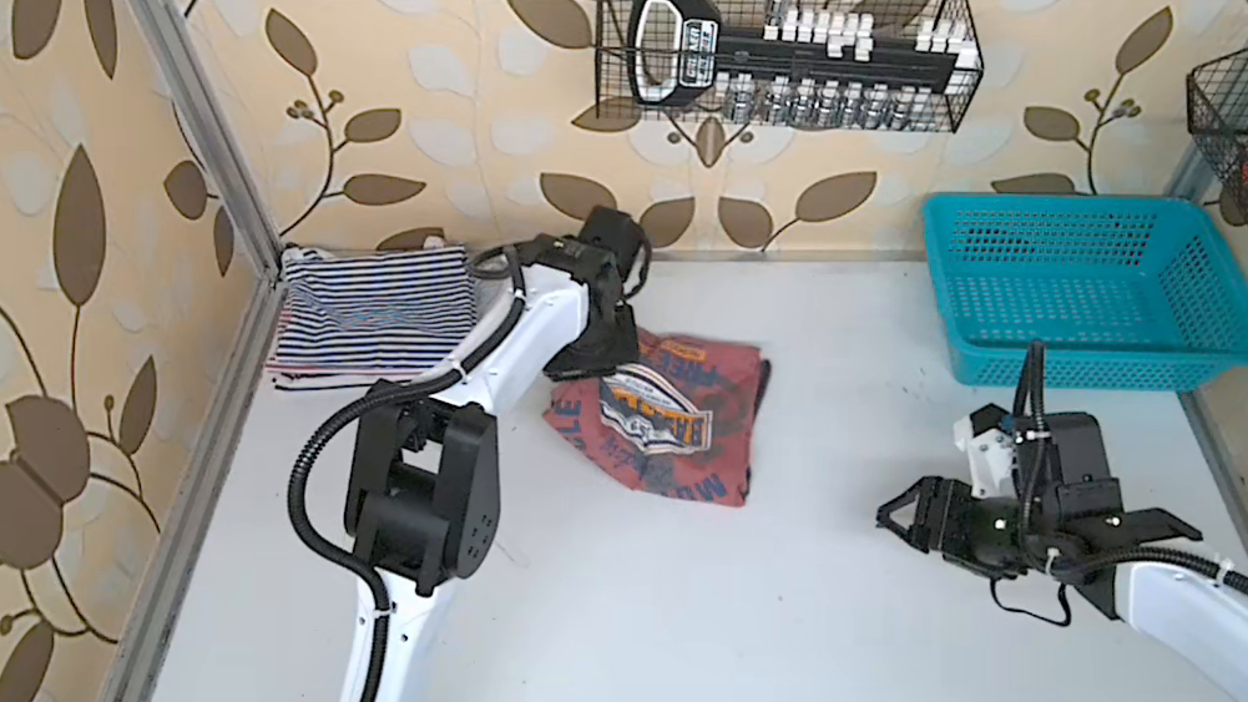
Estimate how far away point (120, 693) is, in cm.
91.6
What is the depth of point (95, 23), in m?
0.90
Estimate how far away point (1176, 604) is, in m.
0.57
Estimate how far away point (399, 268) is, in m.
1.12
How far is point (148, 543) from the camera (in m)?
1.01
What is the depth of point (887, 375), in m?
1.10
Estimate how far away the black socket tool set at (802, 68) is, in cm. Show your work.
True size ≈ 11.7 cm
Edges: (798, 128), (806, 7)
Size in pixels = √((806 − 798)² + (128 − 7)²) = 121 px
Focal length ≈ 920 px
Depth = focal length × true size / size in pixels = 920 × 11.7 / 121 = 89.0 cm
